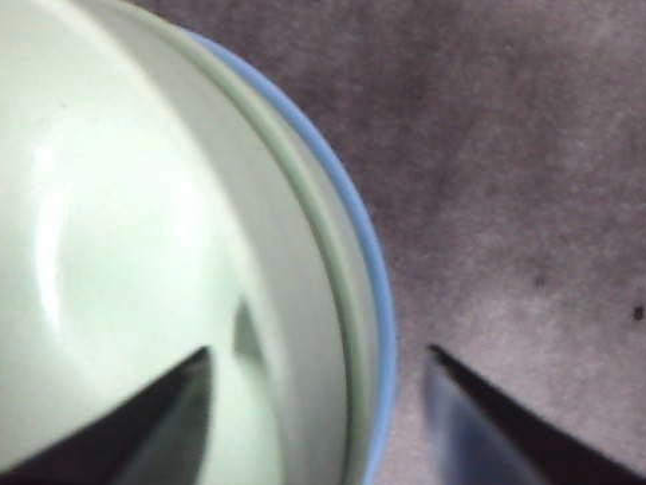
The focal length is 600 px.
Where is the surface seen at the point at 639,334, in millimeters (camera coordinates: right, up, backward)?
(79, -23, -151)

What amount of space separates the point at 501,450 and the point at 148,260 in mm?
104

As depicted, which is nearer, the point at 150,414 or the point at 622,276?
the point at 150,414

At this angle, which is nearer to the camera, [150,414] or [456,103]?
[150,414]

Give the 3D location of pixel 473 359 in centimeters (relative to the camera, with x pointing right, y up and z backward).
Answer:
(4.1, -3.2, -16.3)

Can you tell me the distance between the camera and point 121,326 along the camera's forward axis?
0.164m

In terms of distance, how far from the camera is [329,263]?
3.65 inches

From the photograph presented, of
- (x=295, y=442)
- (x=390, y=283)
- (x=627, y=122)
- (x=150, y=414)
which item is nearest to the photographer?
(x=295, y=442)

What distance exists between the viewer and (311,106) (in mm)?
168

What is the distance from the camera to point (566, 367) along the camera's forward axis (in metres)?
0.157

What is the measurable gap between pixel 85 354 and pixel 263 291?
0.370 feet

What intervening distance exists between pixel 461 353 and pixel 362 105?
7.3cm

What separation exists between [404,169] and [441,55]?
3.1 centimetres

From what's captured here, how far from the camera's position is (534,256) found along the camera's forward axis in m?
0.156

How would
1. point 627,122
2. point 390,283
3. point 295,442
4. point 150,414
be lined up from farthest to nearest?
point 390,283
point 627,122
point 150,414
point 295,442

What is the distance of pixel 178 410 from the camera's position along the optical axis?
10.4 cm

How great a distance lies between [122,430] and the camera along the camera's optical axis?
0.092m

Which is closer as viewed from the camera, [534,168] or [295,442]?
[295,442]

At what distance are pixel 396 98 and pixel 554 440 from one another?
3.89 inches

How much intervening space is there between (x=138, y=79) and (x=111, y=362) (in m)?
0.110

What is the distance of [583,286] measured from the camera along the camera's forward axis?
0.504 ft

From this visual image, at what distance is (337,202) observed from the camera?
0.102 metres

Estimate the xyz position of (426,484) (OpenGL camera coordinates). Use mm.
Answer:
(29, -68, -171)
